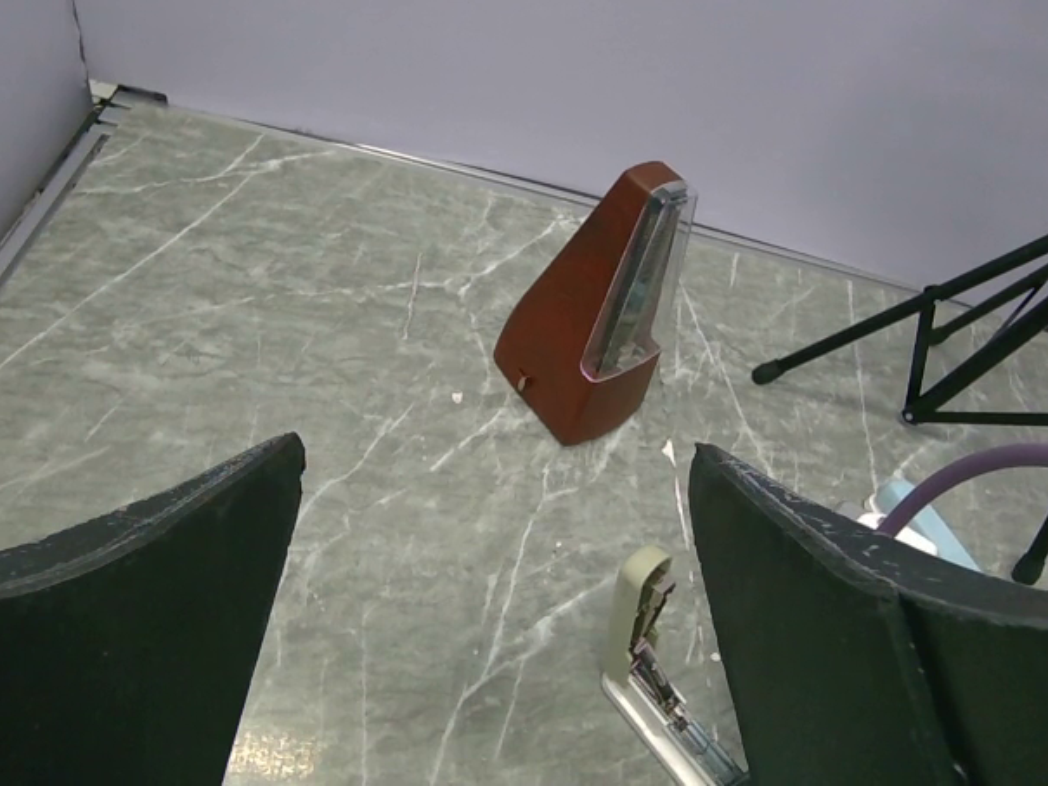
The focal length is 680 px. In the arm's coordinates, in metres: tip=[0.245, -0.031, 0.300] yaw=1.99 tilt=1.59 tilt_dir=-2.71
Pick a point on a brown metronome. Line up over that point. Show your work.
Brown metronome: pixel (579, 348)
Going straight down, the gripper lands at: (344, 745)
Gap right in the image ≈ 0.108 m
Gap up in the image ≈ 0.242 m
Image right, in the arm's axes = (cos(yaw), sin(yaw)) = (cos(1.99), sin(1.99)) = (-0.407, 0.913)
Image up, in the arm's axes = (-sin(yaw), cos(yaw)) = (-0.913, -0.407)
Move = gap right × image right + gap up × image up = 0.108 × (-0.407, 0.913) + 0.242 × (-0.913, -0.407) = (-0.265, 0.000) m
Goal = tip + move = (0.245, -0.031) + (-0.265, 0.000) = (-0.020, -0.031) m
Distance to move = √((-0.265)² + 0.000²) = 0.265 m
Lined up to begin with (within 0.02 m)? 0.265 ≥ 0.02, so no
